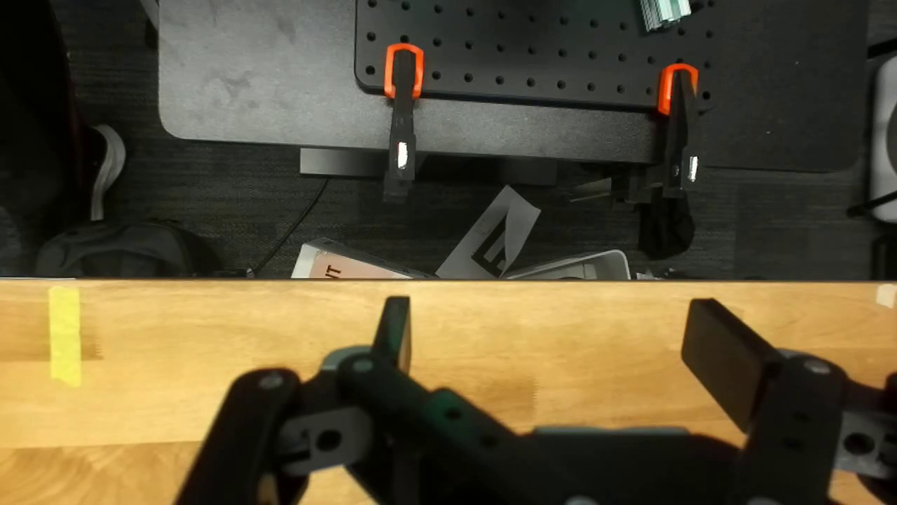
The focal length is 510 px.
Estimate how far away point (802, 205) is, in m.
1.451
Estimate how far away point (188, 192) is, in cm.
119.7
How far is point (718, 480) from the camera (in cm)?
8.4
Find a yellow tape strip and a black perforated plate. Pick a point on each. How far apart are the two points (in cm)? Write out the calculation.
Yellow tape strip: at (64, 295), depth ≈ 45.2 cm
Black perforated plate: at (540, 51), depth ≈ 48.9 cm
Offset across the image ≈ 48.3 cm
Depth offset = 48.9 - 45.2 = 3.7 cm
Distance = √(offset across the image² + depth offset²) = √(48.3² + 3.7²) = 48.4 cm
